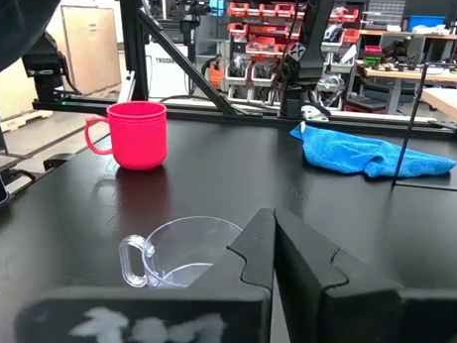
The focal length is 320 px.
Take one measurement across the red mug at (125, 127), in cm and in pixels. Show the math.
Physical span ≈ 10.6 cm
Edge pixels: (125, 103), (125, 168)
Apparent span = 168 - 103 = 65 px
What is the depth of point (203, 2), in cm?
335.5
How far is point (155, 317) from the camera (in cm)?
3.3
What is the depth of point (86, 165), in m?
0.508
